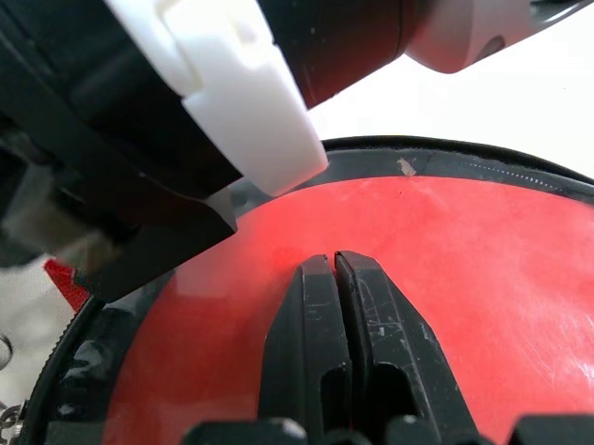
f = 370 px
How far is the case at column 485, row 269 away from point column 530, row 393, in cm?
3
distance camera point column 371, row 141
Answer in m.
0.13
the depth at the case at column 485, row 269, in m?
0.11
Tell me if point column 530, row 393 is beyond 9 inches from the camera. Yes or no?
No.
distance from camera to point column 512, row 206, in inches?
5
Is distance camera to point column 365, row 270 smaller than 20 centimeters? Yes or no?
Yes.
